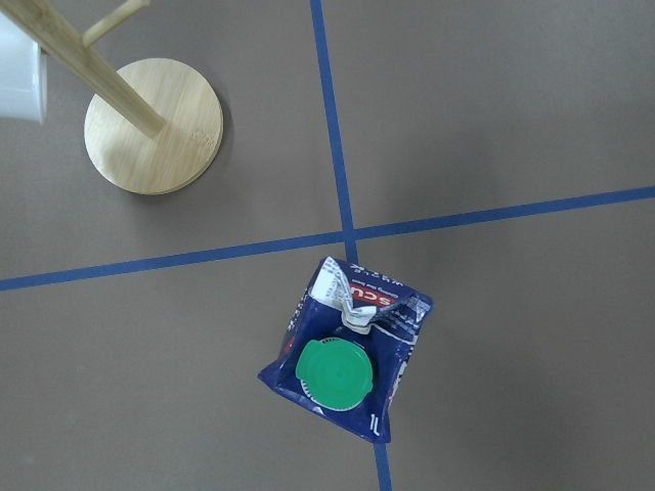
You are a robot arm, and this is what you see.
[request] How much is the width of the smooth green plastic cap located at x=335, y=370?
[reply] 3.4 centimeters
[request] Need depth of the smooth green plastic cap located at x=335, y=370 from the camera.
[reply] 21.7 centimeters
